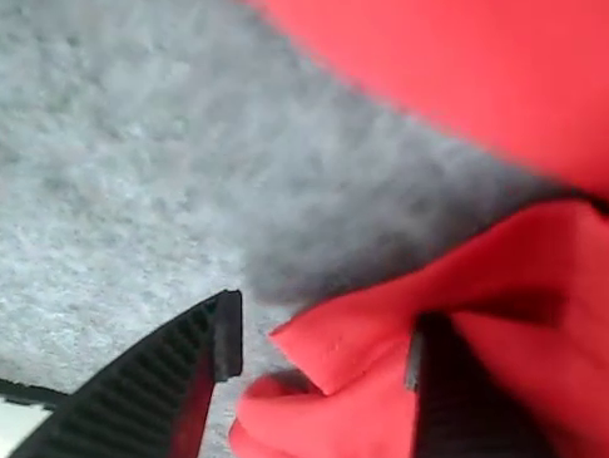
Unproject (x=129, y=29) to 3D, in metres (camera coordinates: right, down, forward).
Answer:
(-0.023, -0.026, 0.074)

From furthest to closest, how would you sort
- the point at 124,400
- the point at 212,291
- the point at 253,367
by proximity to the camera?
1. the point at 253,367
2. the point at 212,291
3. the point at 124,400

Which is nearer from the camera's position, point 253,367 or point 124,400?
point 124,400

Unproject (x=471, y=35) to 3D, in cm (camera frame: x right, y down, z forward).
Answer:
(1.9, -2.2, 6.5)

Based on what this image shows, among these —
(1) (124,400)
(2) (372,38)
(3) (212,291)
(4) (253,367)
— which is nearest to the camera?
(2) (372,38)

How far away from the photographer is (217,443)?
0.192m

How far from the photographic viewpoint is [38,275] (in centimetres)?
13.2

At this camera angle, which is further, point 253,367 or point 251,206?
point 253,367

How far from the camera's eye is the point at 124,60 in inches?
3.08

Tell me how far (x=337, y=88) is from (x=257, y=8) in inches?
0.57

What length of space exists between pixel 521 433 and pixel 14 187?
9.9 centimetres

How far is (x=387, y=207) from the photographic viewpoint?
0.089 meters

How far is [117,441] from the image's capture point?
8.6 centimetres

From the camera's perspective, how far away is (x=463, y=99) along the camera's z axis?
0.071m

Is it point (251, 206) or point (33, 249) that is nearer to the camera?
point (251, 206)

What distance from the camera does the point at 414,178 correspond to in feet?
0.274

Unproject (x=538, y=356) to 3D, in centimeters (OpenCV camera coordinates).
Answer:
(3.8, 2.1, 9.5)

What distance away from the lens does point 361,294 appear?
0.355ft

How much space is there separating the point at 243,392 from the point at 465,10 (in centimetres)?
11.9

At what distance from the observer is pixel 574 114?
2.73 inches

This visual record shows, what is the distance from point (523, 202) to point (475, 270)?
1.7 cm

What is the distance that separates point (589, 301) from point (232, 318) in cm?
6.6

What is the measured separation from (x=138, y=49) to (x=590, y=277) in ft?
0.237
